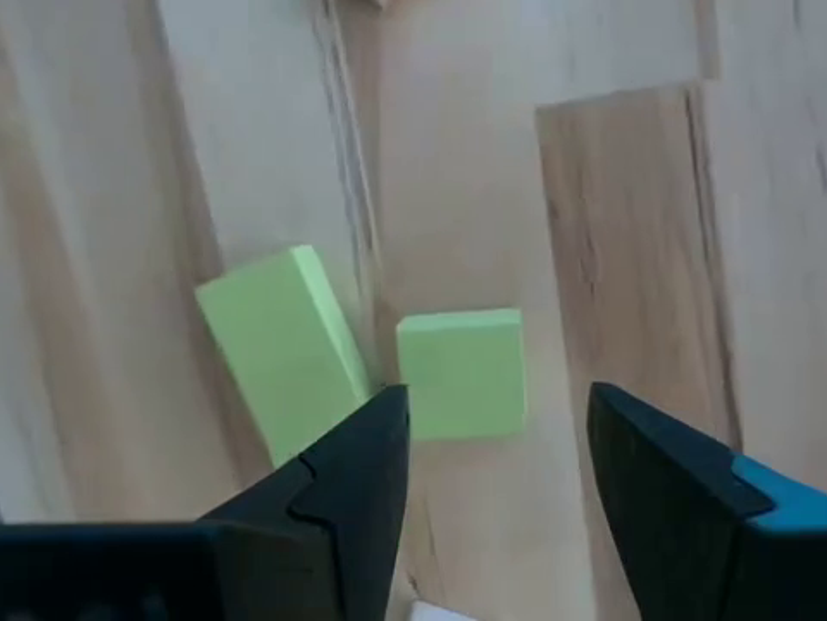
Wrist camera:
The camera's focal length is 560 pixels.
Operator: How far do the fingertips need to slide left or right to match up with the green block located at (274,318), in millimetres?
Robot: That's 56 mm left.
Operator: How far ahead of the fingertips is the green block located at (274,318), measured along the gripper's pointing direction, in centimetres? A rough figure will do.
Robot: 4 cm.
